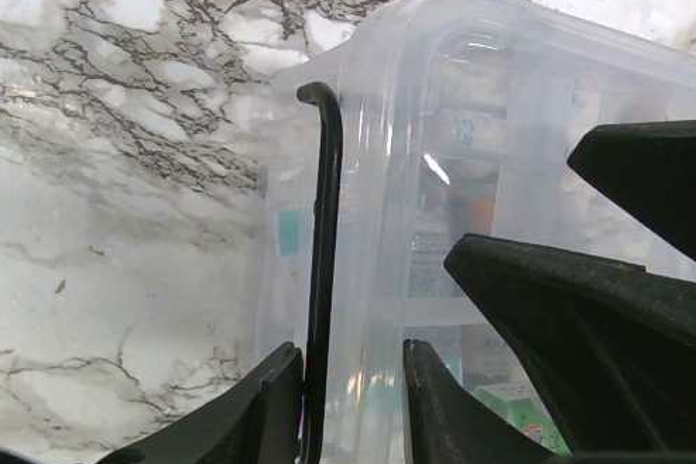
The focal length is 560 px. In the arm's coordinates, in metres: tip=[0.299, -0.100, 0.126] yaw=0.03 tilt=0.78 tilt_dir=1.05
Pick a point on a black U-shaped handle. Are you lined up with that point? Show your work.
Black U-shaped handle: at (325, 200)
Where the gripper would land if lowered straight down: (349, 353)
Gap right in the image ≈ -0.008 m
Gap up in the image ≈ 0.042 m
Image right, in the arm's axes = (cos(yaw), sin(yaw)) = (cos(0.03), sin(0.03)) = (1.000, 0.030)
Image up, in the arm's axes = (-sin(yaw), cos(yaw)) = (-0.030, 1.000)
Move = gap right * image right + gap up * image up = -0.008 * (1.000, 0.030) + 0.042 * (-0.030, 1.000) = (-0.009, 0.042) m
Target = tip + move = (0.299, -0.100) + (-0.009, 0.042) = (0.290, -0.058) m
Distance to move = sqrt((-0.009)^2 + 0.042^2) = 0.043 m
Lined up (within 0.02 m)? 0.043 >= 0.02, so no
